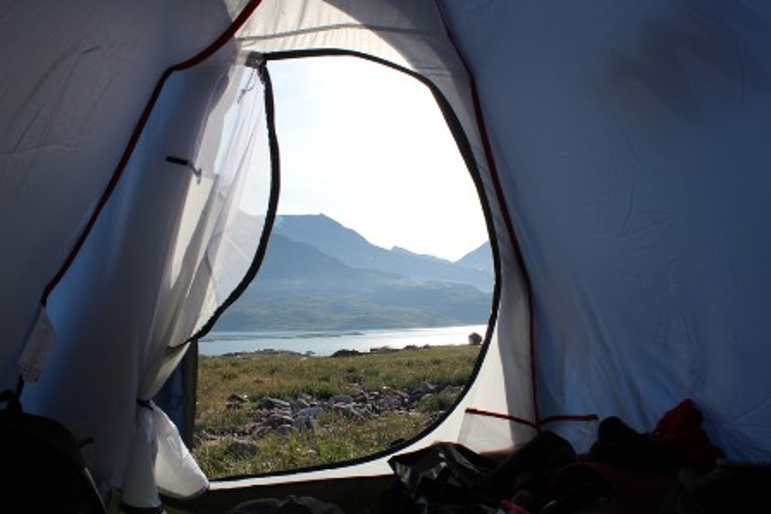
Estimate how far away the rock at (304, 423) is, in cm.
570.3
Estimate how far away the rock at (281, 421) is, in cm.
598.2
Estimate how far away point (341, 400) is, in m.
7.363
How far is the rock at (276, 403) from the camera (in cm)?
693.8
